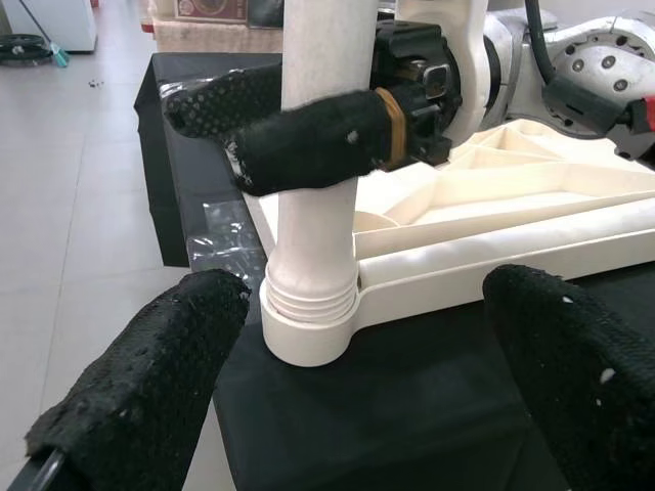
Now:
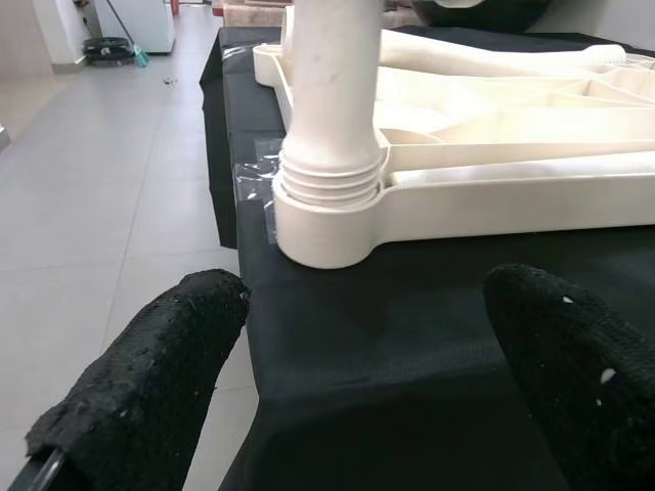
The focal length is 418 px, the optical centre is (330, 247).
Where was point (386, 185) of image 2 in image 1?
[359, 283]
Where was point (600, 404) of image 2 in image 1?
on the gripper
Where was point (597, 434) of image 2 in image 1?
on the gripper
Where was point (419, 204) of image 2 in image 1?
[389, 299]
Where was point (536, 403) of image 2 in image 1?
on the gripper
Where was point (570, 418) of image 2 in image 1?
on the gripper
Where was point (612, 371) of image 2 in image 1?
on the gripper
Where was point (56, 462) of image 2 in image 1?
on the gripper
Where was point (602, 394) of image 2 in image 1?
on the gripper
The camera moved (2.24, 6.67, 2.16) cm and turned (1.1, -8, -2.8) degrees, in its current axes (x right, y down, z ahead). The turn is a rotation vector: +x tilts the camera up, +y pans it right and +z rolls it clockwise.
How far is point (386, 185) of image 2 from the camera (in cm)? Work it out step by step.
Same point in image 1: (359, 283)
Lens distortion: small
With the camera's turn undone = (359, 283) rotated by (-1.1, 8, 2.8) degrees = (417, 295)
Disparity in y = 295 - 185 = 110 px
Pixels from centre = 295 - 247 = 48 px
Depth = (focal length × move down - pixels from centre × move ahead) / disparity = (418 × 6.67 - 48 × 2.16) / 110 = (2788.06 - 103.68) / 110 = 2684.38 / 110 = 24.4 cm
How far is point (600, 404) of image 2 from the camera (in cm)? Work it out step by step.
Same point in image 1: it moves with the camera, so can't triangulate
Estimated depth ≈ 6.4 cm
